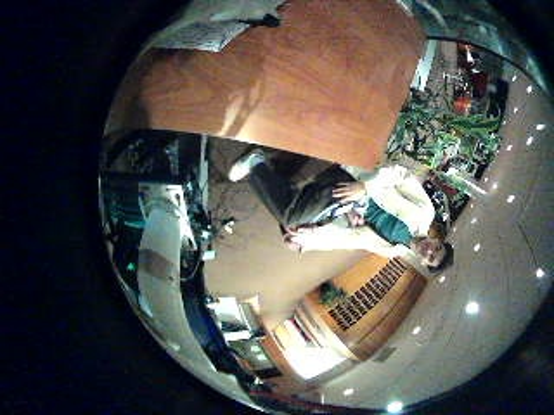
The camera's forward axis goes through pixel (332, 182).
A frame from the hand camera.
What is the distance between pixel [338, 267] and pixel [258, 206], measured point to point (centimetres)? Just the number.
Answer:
341.0
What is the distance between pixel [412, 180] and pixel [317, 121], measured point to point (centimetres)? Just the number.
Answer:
71.2
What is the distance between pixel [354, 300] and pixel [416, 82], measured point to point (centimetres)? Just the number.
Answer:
525.5
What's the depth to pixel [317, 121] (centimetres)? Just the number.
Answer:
21.9
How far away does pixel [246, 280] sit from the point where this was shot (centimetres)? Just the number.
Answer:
140.0
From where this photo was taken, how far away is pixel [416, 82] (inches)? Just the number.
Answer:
30.7
